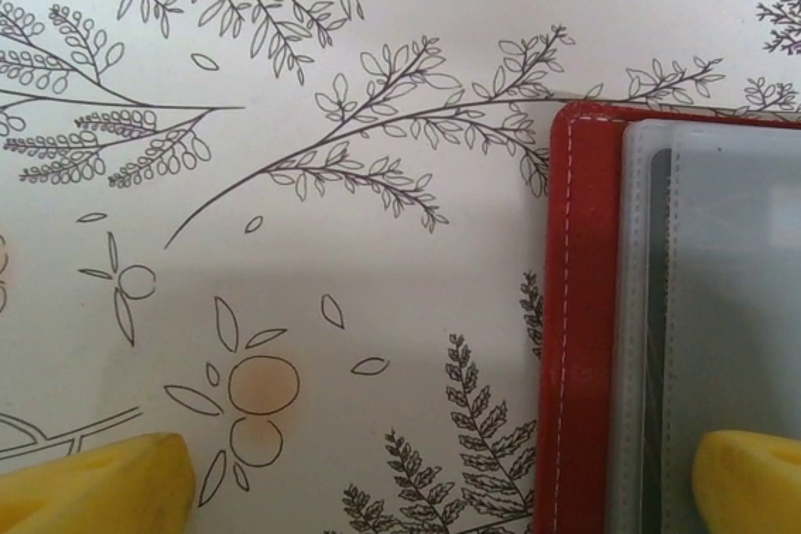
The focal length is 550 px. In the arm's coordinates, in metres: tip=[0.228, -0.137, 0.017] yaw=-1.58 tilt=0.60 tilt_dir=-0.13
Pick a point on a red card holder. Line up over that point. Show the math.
Red card holder: pixel (586, 129)
Where the gripper would land: (459, 446)
Error right in the picture ≈ 0.023 m
Error up in the picture ≈ 0.057 m
Picture right, in the arm's axes = (cos(yaw), sin(yaw)) = (cos(-1.58), sin(-1.58)) = (-0.009, -1.000)
Picture up, in the arm's axes = (-sin(yaw), cos(yaw)) = (1.000, -0.009)
Move = error right · picture right + error up · picture up = 0.023 · (-0.009, -1.000) + 0.057 · (1.000, -0.009) = (0.057, -0.024) m
Target = tip + move = (0.228, -0.137) + (0.057, -0.024) = (0.285, -0.161) m
Distance to move = √(0.057² + (-0.024)²) = 0.062 m
Lined up before the move (within 0.02 m)? 0.062 ≥ 0.02, so no
